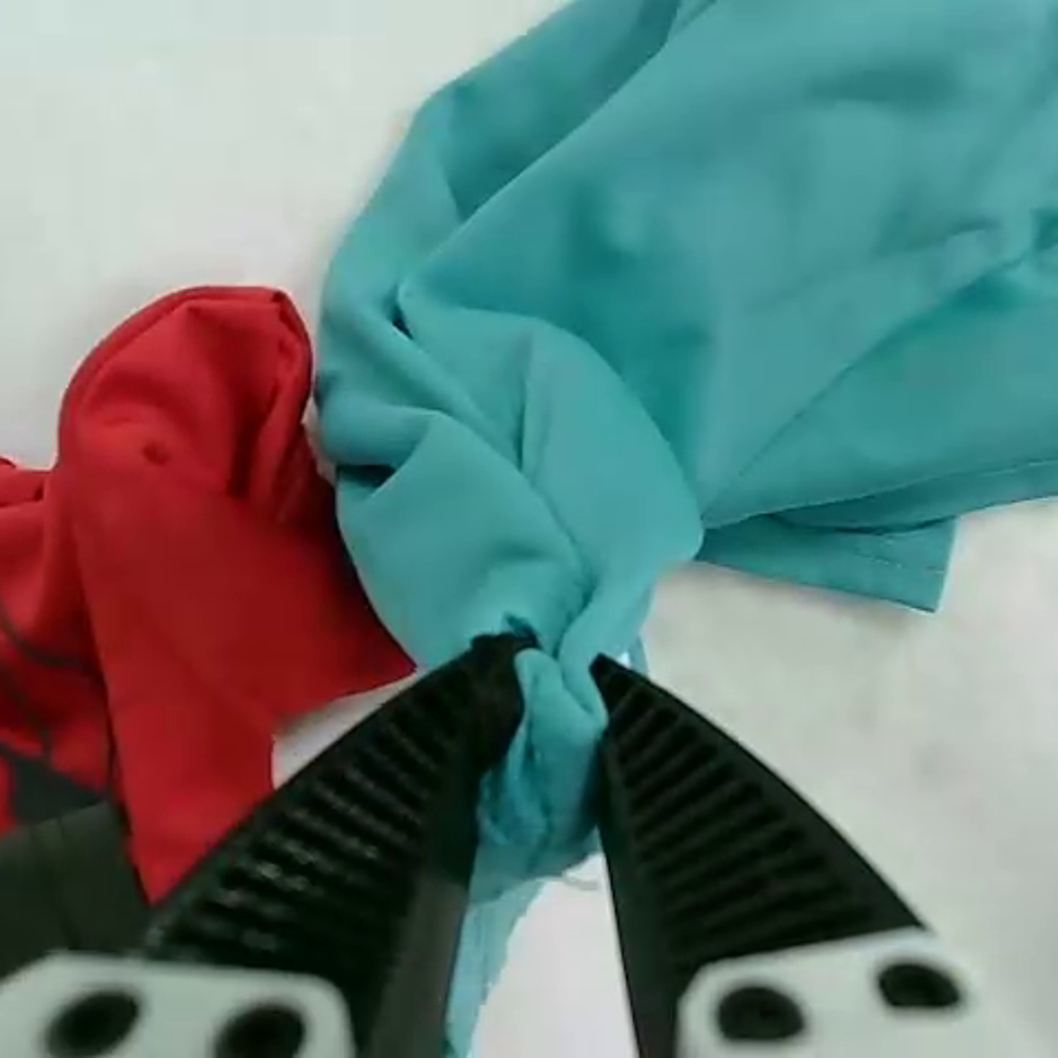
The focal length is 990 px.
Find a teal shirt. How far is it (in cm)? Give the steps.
Pixel: (765, 287)
Edge pixels: (464, 77), (850, 589)
Size in pixels = √((850 - 464)² + (589 - 77)²) = 641 px
Real size ≈ 15.8 cm
Depth = focal length · real size / size in pixels = 990 · 15.8 / 641 = 24.4 cm
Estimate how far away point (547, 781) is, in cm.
12.1
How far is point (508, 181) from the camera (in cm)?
24.2
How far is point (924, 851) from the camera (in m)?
0.259
